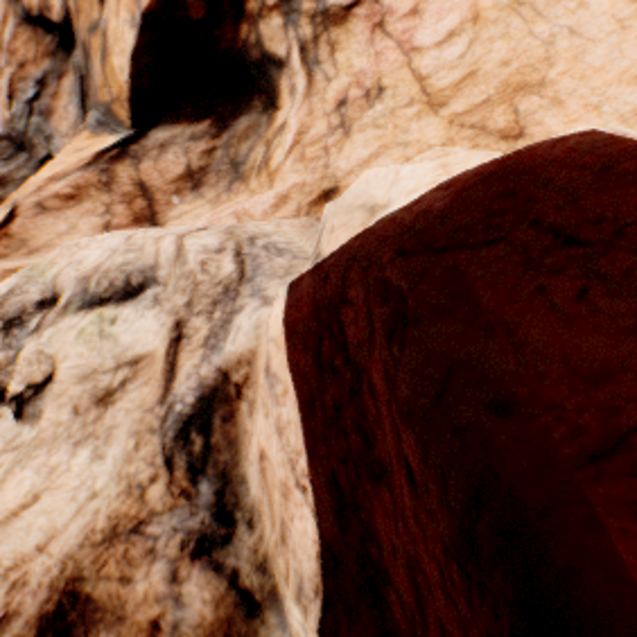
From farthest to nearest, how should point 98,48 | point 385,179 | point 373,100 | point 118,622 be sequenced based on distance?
point 98,48
point 373,100
point 118,622
point 385,179

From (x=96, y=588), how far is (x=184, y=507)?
64 centimetres

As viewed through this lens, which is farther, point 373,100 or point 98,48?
point 98,48

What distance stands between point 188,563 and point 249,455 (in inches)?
28.8

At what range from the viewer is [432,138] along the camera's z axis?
11.0m

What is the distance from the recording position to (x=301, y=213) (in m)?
11.8

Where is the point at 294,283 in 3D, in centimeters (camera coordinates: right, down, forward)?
(-10, -21, 399)

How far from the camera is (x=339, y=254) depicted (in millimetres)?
3340

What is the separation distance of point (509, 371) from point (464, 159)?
7.14 feet

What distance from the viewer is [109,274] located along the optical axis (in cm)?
662

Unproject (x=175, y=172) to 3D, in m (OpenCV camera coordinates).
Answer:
(-2.68, -2.91, 14.60)

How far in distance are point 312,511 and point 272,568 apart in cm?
123

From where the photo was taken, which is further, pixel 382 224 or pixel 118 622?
pixel 118 622

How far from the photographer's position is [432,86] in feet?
38.0

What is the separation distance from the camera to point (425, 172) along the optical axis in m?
4.08

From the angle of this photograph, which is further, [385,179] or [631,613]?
[385,179]

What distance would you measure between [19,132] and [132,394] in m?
16.3

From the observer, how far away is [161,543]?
5093 mm

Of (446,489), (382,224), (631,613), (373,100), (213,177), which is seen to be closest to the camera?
(631,613)

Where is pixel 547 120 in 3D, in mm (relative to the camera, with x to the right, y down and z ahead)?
(3433, -2972, 10164)

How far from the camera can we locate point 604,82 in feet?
32.2

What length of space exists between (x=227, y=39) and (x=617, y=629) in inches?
593

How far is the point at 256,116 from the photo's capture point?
15037 millimetres
